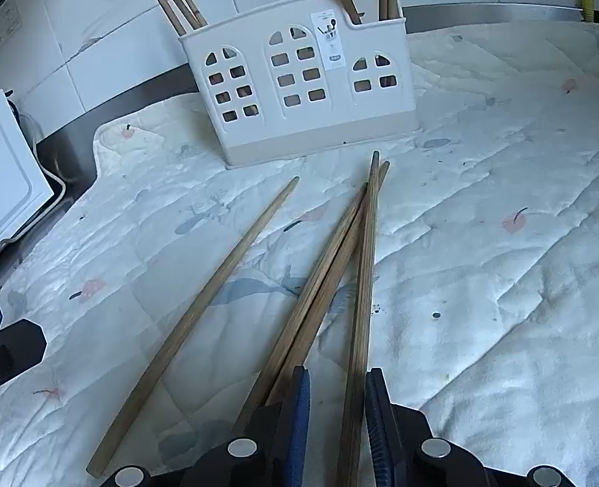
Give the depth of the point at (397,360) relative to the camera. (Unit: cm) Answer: The point at (397,360) sits about 13.4 cm away.
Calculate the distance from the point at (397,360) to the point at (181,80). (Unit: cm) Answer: Just about 49.5 cm.
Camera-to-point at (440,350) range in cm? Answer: 13.2 cm from the camera.
